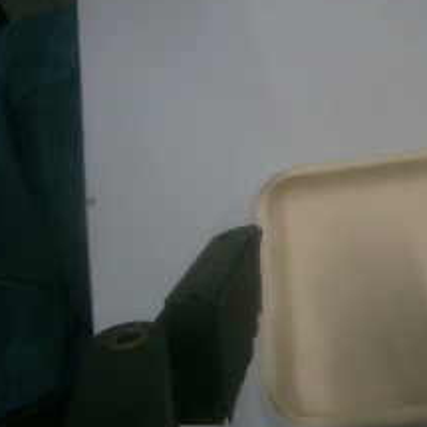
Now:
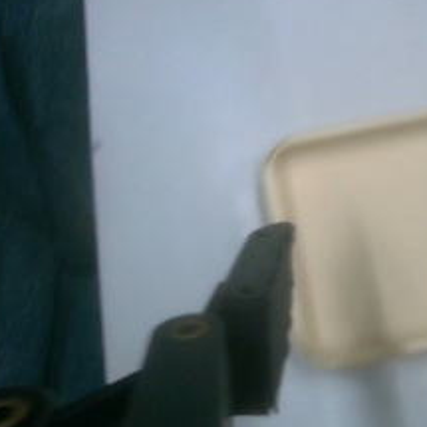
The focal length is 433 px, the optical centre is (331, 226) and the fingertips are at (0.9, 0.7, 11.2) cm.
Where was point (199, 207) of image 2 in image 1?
[191, 252]
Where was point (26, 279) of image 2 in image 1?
[35, 343]
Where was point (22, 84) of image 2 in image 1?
[30, 147]
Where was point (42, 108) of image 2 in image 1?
[50, 168]
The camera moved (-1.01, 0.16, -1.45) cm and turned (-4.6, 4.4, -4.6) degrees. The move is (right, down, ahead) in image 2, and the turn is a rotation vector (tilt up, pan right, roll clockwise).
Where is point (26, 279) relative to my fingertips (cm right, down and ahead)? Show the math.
Same point in image 1: (35, 343)
Lens distortion: small
Without the rotation = (35, 343) rotated by (4.6, -4.4, 4.6) degrees = (-19, 286)
Shift in x = -19 − 26 = -45 px
Pixels from centre = -19 − 331 = -350 px
Depth = (focal length × move right − pixels from centre × move ahead) ÷ shift = (433 × (-1.01) − (-350) × (-1.45)) ÷ (-45) = (-437.33 − 507.5) ÷ (-45) = -944.83 ÷ (-45) = 21.0 cm
Right of the camera = (x − centre x) × depth ÷ focal length = (26 − 331) × 21.0 ÷ 433 = -14.8 cm
Down from the camera = (y − centre y) × depth ÷ focal length = (279 − 226) × 21.0 ÷ 433 = 2.6 cm
Offset = (right, down, depth) − fingertips = (-14.8, 2.6, 21.0) − (0.9, 0.7, 11.2) = (-15.7, 1.9, 9.8) cm
Would the fingertips close on that exact spot? no
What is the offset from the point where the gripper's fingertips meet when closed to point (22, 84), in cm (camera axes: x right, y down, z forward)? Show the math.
Same point in image 1: (30, 147)
Lens distortion: small
Without the rotation = (30, 147) rotated by (4.6, -4.4, 4.6) degrees = (-20, 77)
Shift in x = -20 − 22 = -42 px
Pixels from centre = -20 − 331 = -351 px
Depth = (focal length × move right − pixels from centre × move ahead) ÷ shift = (433 × (-1.01) − (-351) × (-1.45)) ÷ (-42) = (-437.33 − 508.95) ÷ (-42) = -946.28 ÷ (-42) = 22.5 cm
Right of the camera = (x − centre x) × depth ÷ focal length = (22 − 331) × 22.5 ÷ 433 = -16.1 cm
Down from the camera = (y − centre y) × depth ÷ focal length = (84 − 226) × 22.5 ÷ 433 = -7.4 cm
Offset = (right, down, depth) − fingertips = (-16.1, -7.4, 22.5) − (0.9, 0.7, 11.2) = (-17.0, -8.1, 11.3) cm
Would the fingertips close on that exact spot? no
